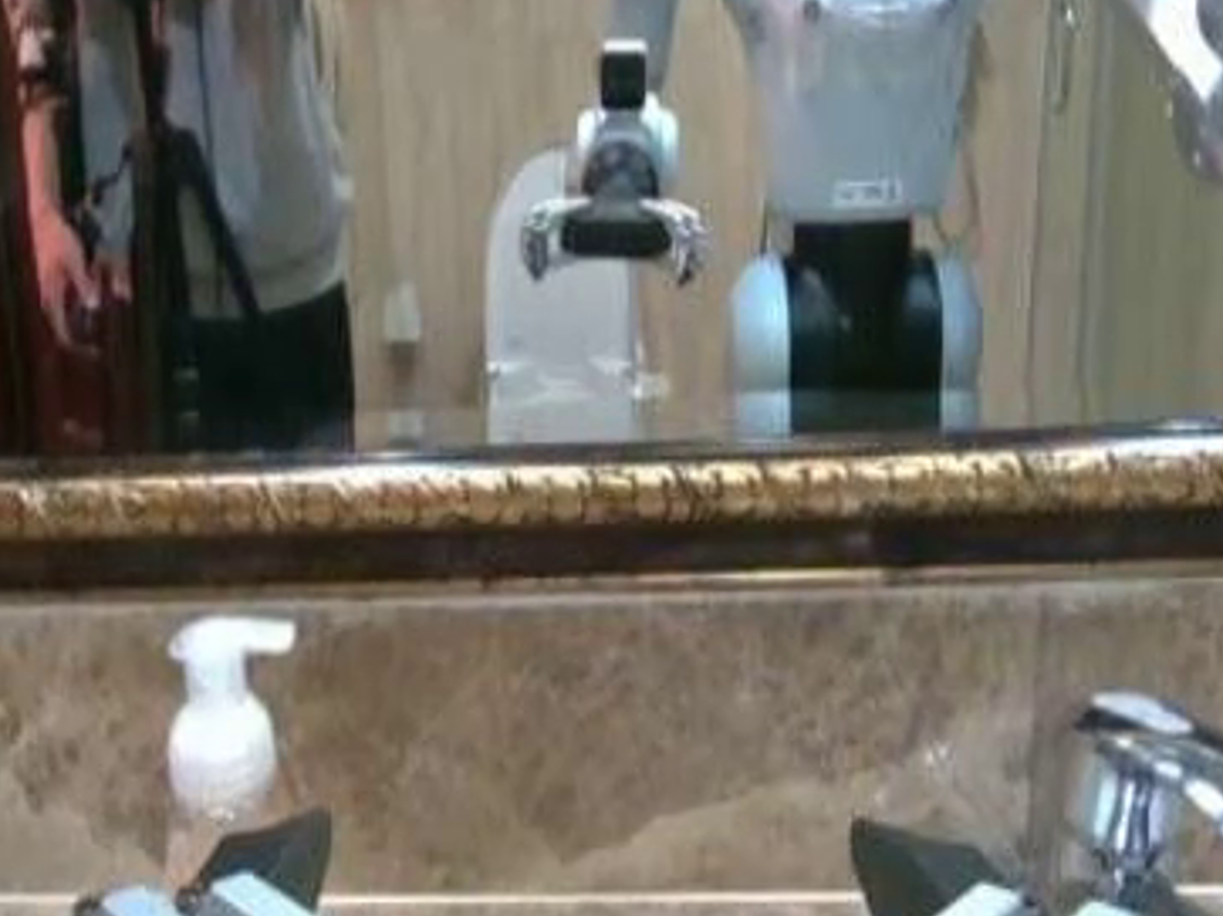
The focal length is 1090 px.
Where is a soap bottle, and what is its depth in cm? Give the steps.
Position in the image: (221, 731)
Edge pixels: (170, 749), (275, 752)
Size in the image = sqrt((275 - 170)^2 + (752 - 749)^2) = 105 px
Actual size ≈ 4.1 cm
Depth = focal length * actual size / size in the image = 1090 * 4.1 / 105 = 42.6 cm
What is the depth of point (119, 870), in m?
0.566
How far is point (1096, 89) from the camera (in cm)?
260.9
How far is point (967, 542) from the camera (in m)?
0.501
